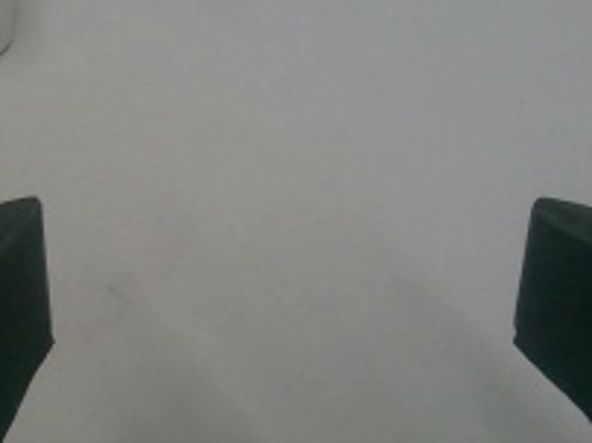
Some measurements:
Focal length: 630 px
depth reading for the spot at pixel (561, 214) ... 9.9 cm.
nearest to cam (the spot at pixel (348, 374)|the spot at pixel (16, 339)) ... The spot at pixel (16, 339).
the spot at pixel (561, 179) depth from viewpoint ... 20.9 cm.
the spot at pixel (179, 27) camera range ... 24.6 cm.
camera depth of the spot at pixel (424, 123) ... 22.0 cm.
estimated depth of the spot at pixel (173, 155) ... 20.2 cm.
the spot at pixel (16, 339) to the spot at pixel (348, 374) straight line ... 9.7 cm.
